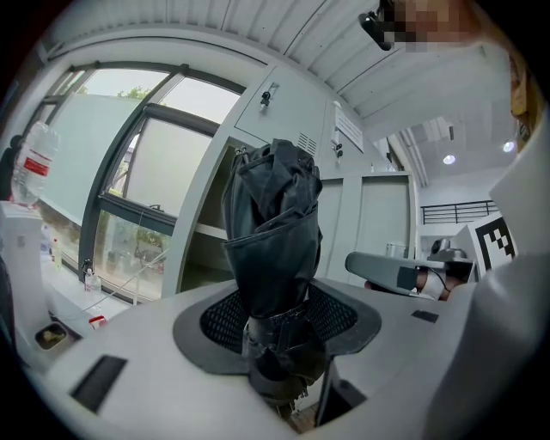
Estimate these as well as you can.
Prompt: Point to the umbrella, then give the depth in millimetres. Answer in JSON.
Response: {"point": [272, 223], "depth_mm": 67}

